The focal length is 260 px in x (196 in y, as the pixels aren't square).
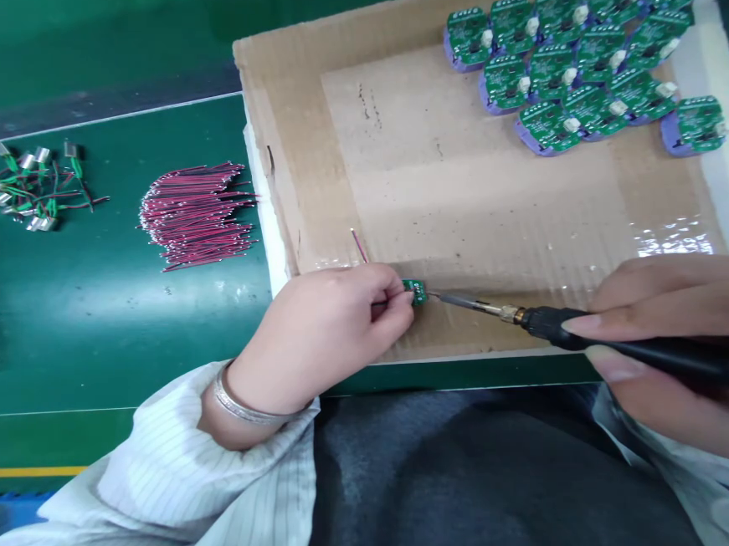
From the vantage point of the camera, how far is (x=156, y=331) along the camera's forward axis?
0.24 meters

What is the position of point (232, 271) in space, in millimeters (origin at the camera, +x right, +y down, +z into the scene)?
(-117, -2, 228)

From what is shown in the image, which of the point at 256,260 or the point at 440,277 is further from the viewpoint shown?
the point at 256,260

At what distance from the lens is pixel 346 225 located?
0.688 ft

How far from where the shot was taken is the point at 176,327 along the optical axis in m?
0.23

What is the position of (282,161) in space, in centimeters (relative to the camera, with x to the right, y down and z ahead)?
(-6.8, -12.2, 21.2)

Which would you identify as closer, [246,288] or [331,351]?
[331,351]

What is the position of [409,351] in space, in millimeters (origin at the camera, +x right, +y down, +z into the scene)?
(35, 81, 205)

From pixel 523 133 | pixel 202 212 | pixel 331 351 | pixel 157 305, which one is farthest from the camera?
pixel 157 305

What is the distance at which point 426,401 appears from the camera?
0.645 ft

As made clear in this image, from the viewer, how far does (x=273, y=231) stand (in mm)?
218

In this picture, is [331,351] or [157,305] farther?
[157,305]

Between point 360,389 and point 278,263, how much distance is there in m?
0.16

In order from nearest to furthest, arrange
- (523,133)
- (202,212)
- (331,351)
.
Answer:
(331,351) → (523,133) → (202,212)

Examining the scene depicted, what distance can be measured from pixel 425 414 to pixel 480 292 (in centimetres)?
12.5

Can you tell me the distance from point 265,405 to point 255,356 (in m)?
0.03

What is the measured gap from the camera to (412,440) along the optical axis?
0.551 feet

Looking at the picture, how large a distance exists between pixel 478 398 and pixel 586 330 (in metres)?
0.16

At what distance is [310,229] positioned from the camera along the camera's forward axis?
8.39 inches

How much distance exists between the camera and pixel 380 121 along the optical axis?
204 millimetres

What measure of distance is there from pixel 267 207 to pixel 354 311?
154 mm

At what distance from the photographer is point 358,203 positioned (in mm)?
208

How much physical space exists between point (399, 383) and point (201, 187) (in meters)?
0.27
